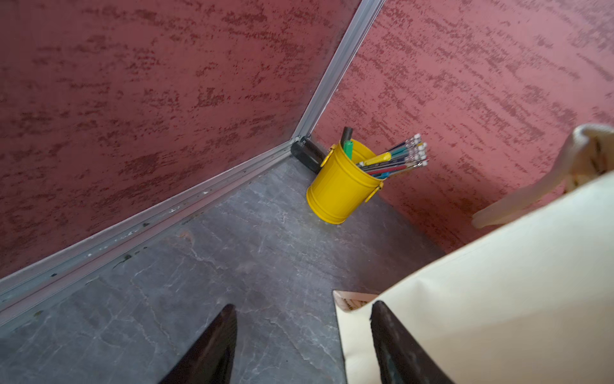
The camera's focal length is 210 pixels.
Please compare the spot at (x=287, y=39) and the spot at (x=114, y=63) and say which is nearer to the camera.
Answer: spot at (x=114, y=63)
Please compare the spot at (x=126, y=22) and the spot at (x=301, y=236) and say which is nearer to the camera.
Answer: spot at (x=126, y=22)
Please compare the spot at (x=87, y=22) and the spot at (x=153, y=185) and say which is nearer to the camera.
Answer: spot at (x=87, y=22)
